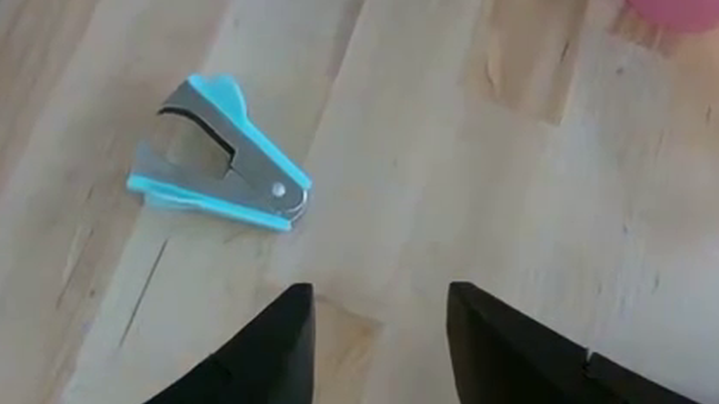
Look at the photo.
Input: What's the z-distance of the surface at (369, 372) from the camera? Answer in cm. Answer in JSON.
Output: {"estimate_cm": 18.3}
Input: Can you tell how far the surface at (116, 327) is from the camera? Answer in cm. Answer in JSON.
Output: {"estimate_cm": 17.3}
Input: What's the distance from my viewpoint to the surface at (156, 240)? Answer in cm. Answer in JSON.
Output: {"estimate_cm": 18.2}
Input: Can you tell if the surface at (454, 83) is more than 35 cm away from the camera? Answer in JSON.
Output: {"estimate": false}
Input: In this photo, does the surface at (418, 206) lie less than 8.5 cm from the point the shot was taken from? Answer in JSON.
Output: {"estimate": false}
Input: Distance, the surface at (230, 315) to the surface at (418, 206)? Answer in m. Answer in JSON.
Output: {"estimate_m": 0.075}
